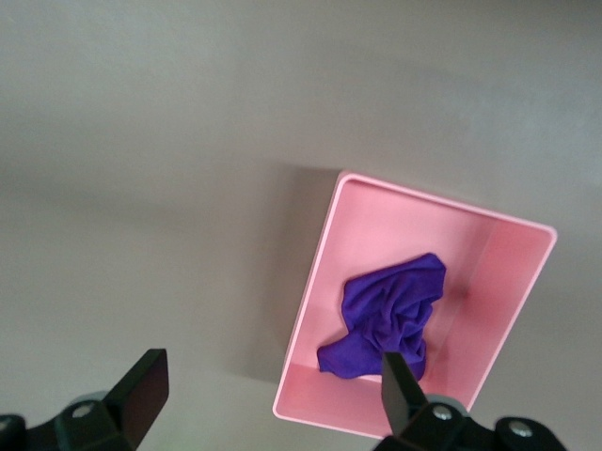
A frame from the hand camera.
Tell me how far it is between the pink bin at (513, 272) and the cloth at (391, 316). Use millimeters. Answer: Looks like 158 millimeters.
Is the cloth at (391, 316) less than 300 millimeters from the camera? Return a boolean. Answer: false
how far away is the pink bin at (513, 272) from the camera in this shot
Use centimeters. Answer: Around 43.3 centimeters.
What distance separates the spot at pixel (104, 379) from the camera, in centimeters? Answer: The spot at pixel (104, 379) sits about 56.5 centimeters away.
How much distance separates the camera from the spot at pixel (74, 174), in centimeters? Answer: Maybe 46.8 centimeters.
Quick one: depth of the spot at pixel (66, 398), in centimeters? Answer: I'd estimate 57.8 centimeters.
